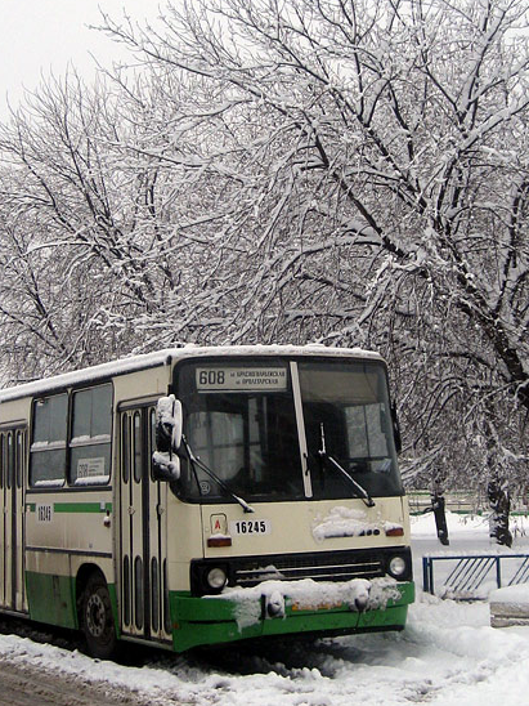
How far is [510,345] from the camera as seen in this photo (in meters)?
17.1

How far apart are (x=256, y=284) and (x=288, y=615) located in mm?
7695

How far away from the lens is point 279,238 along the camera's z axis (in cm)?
1775

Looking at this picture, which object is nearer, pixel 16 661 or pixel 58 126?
pixel 16 661

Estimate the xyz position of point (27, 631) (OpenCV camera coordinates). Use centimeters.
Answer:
(-300, 353, 1528)

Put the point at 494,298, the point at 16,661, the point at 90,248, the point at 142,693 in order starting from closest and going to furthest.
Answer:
the point at 142,693 < the point at 16,661 < the point at 494,298 < the point at 90,248

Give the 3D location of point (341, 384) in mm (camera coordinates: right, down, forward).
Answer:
(743, 300, 11429)

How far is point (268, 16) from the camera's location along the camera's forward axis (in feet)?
59.7

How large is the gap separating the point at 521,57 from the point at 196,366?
32.2ft

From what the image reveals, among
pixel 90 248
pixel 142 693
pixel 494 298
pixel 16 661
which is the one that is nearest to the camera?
pixel 142 693

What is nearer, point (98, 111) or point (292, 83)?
point (292, 83)

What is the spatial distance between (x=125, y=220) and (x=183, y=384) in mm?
15173

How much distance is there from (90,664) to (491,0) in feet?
37.1

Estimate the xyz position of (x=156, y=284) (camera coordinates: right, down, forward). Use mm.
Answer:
(-2179, -1394, 23934)

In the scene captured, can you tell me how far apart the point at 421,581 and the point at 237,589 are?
6.21m

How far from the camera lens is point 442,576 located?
1657 centimetres

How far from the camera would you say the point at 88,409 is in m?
12.7

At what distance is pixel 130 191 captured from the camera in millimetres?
25135

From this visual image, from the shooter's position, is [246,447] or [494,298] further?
[494,298]

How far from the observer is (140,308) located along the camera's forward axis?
22.7m

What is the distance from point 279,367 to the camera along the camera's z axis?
36.7 feet

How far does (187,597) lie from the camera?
34.0ft

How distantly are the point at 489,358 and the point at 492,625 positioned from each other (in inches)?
277
